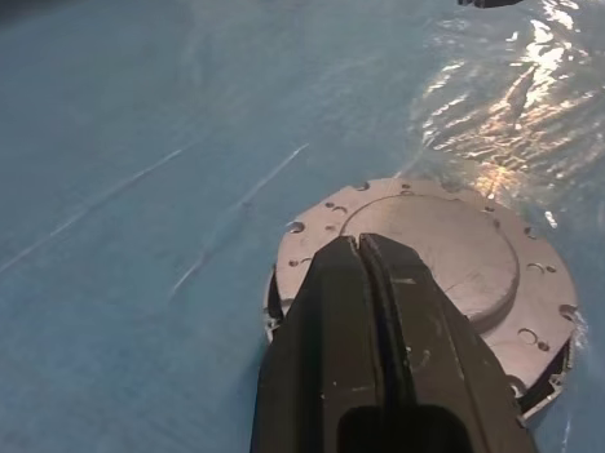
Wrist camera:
Under 20 cm from the camera, the lid seen at (441, 240)?
(a) No (b) Yes

(b)

Under 10 cm from the camera, point (348, 84)?
(a) No (b) Yes

(a)

Under 21 cm from the camera, the motor housing seen at (548, 386)?
(a) No (b) Yes

(b)

Under 60 cm from the camera, point (254, 134)?
(a) Yes (b) No

(a)

